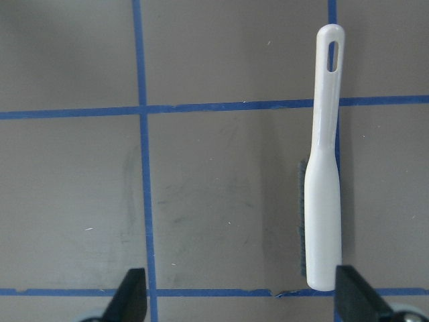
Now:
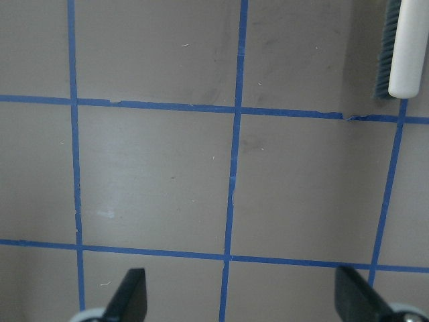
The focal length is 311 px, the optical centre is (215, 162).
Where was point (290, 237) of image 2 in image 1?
out of view
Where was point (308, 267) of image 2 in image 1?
out of view
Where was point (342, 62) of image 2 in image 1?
[260, 235]
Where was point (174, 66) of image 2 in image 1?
[80, 251]
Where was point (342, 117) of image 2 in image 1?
[270, 294]
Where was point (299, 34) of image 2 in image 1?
[208, 210]
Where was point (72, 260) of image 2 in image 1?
out of view
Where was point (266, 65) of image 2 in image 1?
[177, 244]
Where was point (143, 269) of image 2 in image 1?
on the gripper
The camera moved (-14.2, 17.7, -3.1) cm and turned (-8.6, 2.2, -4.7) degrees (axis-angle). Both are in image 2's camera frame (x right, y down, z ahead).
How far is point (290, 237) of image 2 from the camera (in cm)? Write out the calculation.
Same point in image 1: out of view, so can't triangulate
Depth ≈ 49.7 cm
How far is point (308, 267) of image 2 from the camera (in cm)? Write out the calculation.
Same point in image 1: out of view, so can't triangulate
Depth ≈ 50.7 cm
